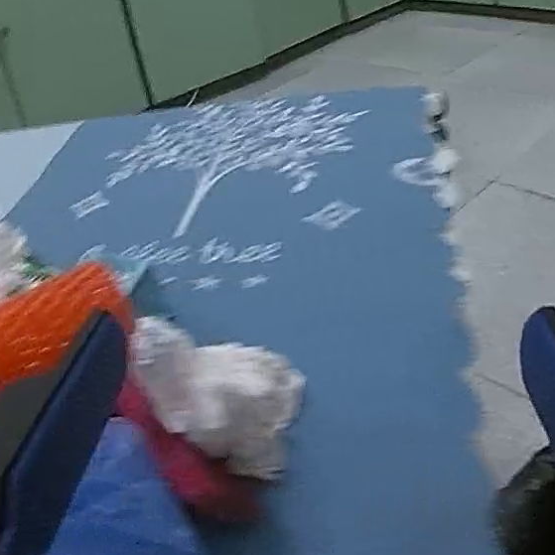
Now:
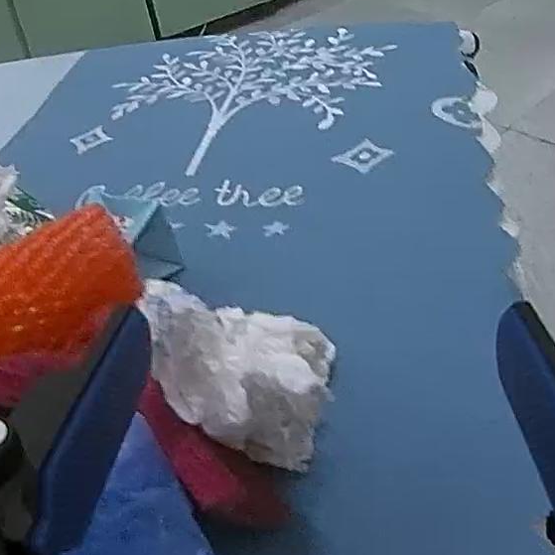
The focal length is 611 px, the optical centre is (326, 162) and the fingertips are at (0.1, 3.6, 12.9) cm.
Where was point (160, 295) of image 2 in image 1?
[151, 328]
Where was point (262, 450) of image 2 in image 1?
[239, 461]
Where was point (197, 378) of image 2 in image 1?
[182, 395]
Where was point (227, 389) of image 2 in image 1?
[207, 402]
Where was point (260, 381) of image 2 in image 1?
[233, 393]
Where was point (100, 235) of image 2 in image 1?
[101, 286]
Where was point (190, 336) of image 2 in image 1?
[176, 360]
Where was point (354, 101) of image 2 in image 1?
[327, 165]
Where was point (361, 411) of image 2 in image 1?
[332, 431]
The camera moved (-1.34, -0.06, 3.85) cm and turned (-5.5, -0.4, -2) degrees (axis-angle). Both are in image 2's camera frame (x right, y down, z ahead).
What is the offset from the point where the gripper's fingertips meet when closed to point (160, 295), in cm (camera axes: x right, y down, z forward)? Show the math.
In image 1: (151, 328)
Lens distortion: too large to triangulate
Depth ≈ 14.8 cm
Right of the camera ≈ -4.2 cm
Down from the camera ≈ 3.4 cm
From the fingertips = (right, down, depth) − fingertips = (-4.2, 3.4, 14.8) − (0.1, 3.6, 12.9) = (-4.3, -0.2, 1.9) cm
Between the fingers? no
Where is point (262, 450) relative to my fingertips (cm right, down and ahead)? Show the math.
In image 1: (239, 461)
Lens distortion: too large to triangulate
Depth ≈ 15.8 cm
Right of the camera ≈ -1.8 cm
Down from the camera ≈ 8.1 cm
From the fingertips = (right, down, depth) − fingertips = (-1.8, 8.1, 15.8) − (0.1, 3.6, 12.9) = (-1.9, 4.5, 2.9) cm
Between the fingers? no
